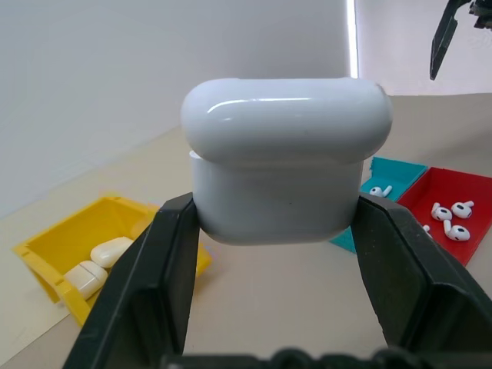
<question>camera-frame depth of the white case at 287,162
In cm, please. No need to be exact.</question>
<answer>The white case at 287,162 sits 7 centimetres from the camera.</answer>
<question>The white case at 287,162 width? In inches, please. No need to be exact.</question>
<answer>The white case at 287,162 is approximately 2 inches in width.</answer>
